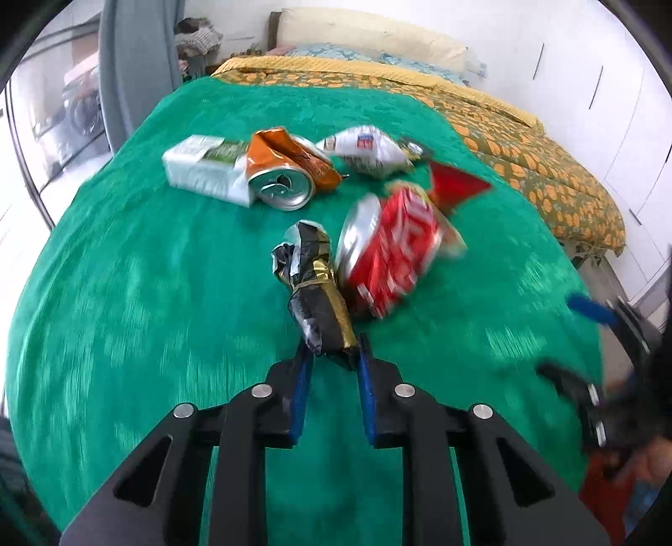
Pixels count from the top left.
In this picture, how far from the camera is the spot at (143, 358)? Report lengths in centimetres. A rough figure will do. Return JSON. -> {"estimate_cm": 12}
i need the depth for the spot at (337, 213)
Report lengths in centimetres. A rough figure will do. Return JSON. -> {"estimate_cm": 22}
Is the spot at (215, 422) at a shallower depth than the spot at (189, 252)? Return JSON. -> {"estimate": true}
Compared with the spot at (160, 145), is the spot at (374, 190) closer to the camera? Return JSON. -> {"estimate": true}
Estimate depth: the spot at (396, 176). Report lengths in centimetres. A rough figure will do. Return JSON. -> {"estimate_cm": 28}
What's the as-the-crow-flies distance from the spot at (337, 213) to the spot at (189, 252)? Report lengths in centimetres. A rough figure will do. Return JSON. -> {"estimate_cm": 13}
